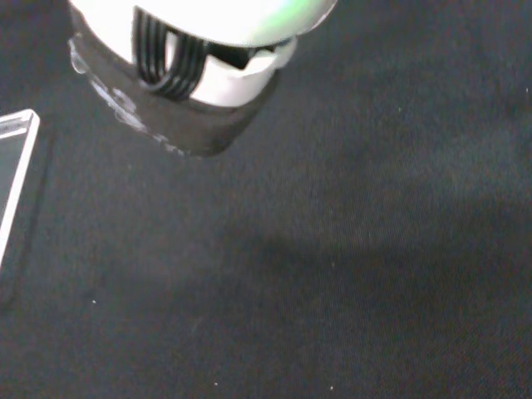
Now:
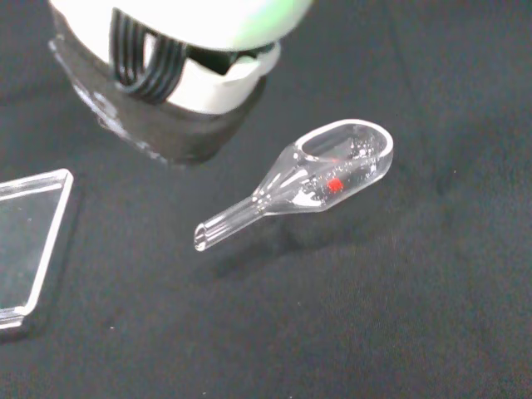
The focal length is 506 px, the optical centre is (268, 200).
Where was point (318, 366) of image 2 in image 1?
[364, 346]
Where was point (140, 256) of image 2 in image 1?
[127, 212]
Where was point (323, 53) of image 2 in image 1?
out of view
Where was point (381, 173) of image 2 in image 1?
moved
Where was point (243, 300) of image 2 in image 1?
[261, 263]
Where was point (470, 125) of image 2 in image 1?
out of view
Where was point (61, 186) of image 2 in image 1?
[25, 130]
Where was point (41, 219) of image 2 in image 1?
[3, 169]
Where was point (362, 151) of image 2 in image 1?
moved
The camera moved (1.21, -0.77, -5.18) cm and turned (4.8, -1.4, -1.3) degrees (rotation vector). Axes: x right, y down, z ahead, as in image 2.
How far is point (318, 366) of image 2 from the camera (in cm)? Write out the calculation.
In image 1: (364, 346)
Lens distortion: small
With the camera's turn undone = (364, 346) rotated by (-4.8, 1.4, 1.3) degrees = (376, 396)
Parallax in x = 376 - 318 = 58 px
Pixels from centre = 376 - 268 = 108 px
Depth = (focal length × move right - pixels from centre × move ahead) / parallax = (506 × 1.21 - 108 × (-5.18)) / 58 = (612.26 - (-559.44)) / 58 = 1171.7 / 58 = 20.2 cm
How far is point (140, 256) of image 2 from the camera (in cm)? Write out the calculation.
In image 1: (127, 212)
Lens distortion: small
With the camera's turn undone = (127, 212) rotated by (-4.8, 1.4, 1.3) degrees = (139, 251)
Parallax in y = 251 - 256 = -5 px, too small to triangulate
Depth by eye ≈ 26.5 cm
